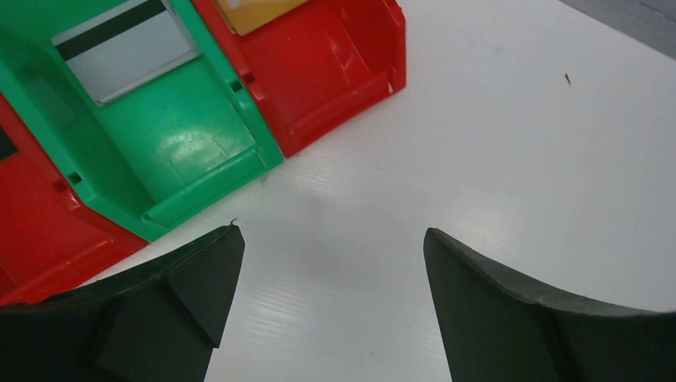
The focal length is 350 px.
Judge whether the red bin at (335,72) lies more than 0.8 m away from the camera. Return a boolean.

False

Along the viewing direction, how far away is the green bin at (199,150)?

0.289 m.

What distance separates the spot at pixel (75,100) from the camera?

0.258 m.

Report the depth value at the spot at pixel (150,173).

0.283 m.

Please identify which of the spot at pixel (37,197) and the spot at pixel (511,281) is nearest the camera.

The spot at pixel (511,281).

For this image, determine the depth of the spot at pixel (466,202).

0.342 m.

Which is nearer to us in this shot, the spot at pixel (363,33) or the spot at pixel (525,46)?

The spot at pixel (363,33).

